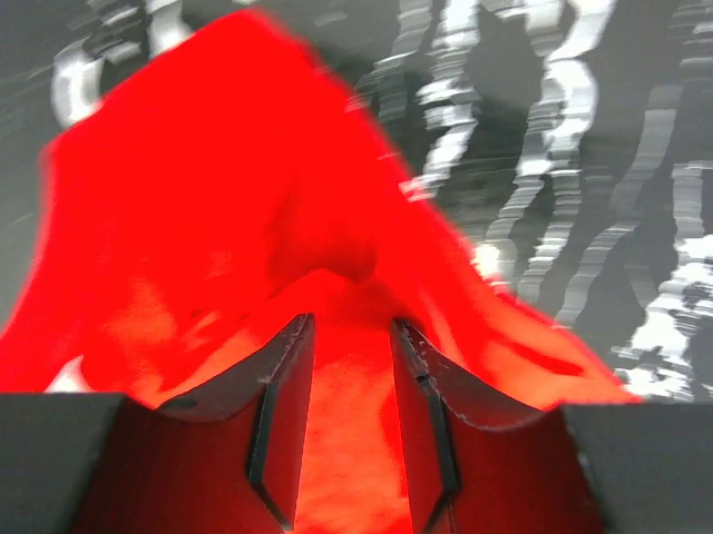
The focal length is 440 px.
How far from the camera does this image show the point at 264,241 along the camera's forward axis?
6.08 inches

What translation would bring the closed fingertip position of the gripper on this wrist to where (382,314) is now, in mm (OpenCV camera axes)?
(11, -4, 10)

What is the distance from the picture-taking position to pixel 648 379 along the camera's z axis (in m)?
0.239

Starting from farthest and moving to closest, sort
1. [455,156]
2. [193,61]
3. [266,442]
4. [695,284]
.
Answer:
[695,284]
[455,156]
[193,61]
[266,442]

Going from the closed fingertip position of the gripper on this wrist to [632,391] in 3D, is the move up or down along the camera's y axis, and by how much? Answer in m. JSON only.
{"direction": "down", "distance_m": 0.048}

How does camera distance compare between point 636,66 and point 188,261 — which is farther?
point 636,66

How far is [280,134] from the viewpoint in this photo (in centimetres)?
15.1

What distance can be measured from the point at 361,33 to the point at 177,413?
0.138m

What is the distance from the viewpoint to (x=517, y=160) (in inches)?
7.07

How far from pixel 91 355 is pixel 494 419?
15.0cm

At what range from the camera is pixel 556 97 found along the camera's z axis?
0.572ft

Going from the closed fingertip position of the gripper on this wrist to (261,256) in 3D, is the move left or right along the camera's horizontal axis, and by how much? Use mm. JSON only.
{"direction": "left", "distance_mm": 33}

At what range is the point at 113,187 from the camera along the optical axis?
147 mm

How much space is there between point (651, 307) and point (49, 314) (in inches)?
10.66

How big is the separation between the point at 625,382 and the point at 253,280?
0.685ft

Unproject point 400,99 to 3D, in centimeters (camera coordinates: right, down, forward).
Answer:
(1.6, -6.4, 16.1)

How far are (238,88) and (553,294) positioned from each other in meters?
0.163

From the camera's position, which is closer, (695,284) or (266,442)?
(266,442)

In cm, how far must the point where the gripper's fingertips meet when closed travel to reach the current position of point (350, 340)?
1.6

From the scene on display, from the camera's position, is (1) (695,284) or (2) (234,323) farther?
(1) (695,284)

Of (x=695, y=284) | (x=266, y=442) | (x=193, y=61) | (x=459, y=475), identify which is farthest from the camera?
(x=695, y=284)

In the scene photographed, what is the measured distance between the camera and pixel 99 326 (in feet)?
0.511

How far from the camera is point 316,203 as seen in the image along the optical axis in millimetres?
154

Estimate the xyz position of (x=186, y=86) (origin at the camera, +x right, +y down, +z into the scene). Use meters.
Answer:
(-0.057, -0.062, 0.144)

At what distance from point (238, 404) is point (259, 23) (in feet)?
0.416

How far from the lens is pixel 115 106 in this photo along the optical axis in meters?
0.141

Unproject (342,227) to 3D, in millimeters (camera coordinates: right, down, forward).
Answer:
(-6, -15, 154)
